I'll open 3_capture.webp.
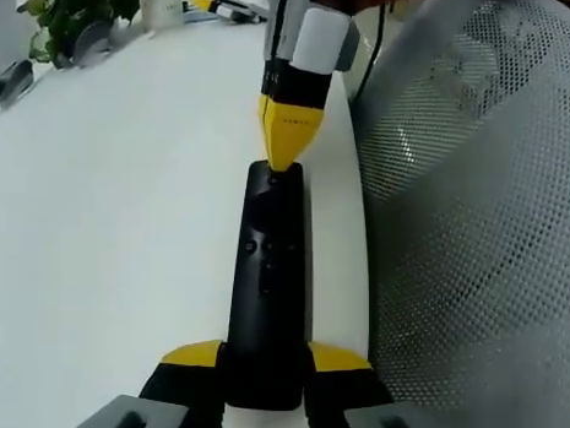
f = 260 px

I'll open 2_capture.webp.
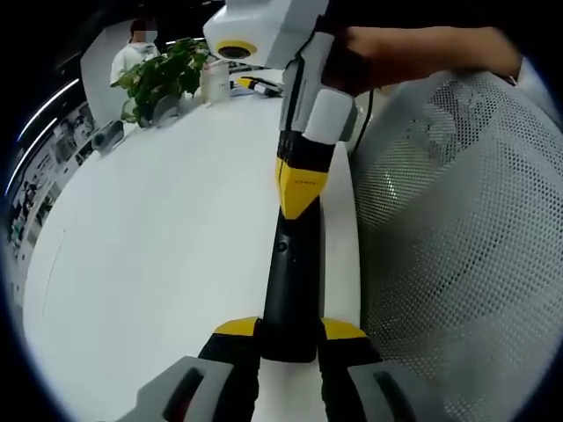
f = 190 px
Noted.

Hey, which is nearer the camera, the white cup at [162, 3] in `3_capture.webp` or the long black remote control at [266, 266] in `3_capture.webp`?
The long black remote control is nearer.

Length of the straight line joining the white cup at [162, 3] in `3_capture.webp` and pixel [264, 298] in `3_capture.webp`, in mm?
Around 573 mm.

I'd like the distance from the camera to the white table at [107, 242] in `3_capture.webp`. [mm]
About 149 mm from the camera.

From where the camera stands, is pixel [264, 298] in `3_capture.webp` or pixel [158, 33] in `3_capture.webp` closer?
Pixel [264, 298] in `3_capture.webp` is closer to the camera.

